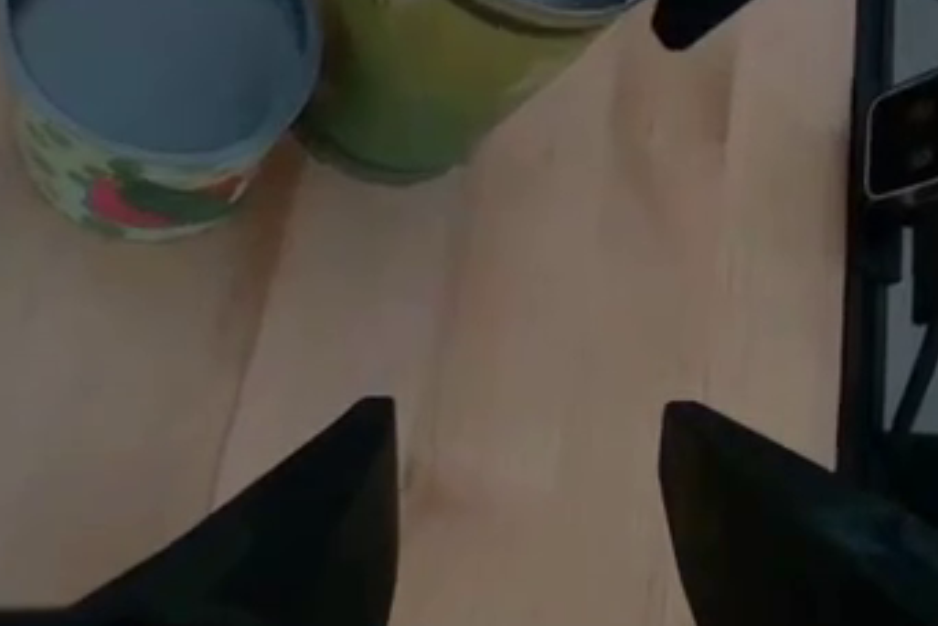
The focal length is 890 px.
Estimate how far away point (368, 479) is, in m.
0.081
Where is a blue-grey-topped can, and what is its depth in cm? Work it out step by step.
Location: (160, 34)
Edge pixels: (14, 84), (316, 24)
Apparent size = √((316 − 14)² + (84 − 24)²) = 308 px
Real size ≈ 6.3 cm
Distance = focal length × real size ÷ apparent size = 890 × 6.3 ÷ 308 = 18.2 cm
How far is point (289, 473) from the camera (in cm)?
8.1
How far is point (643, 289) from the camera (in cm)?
28.3
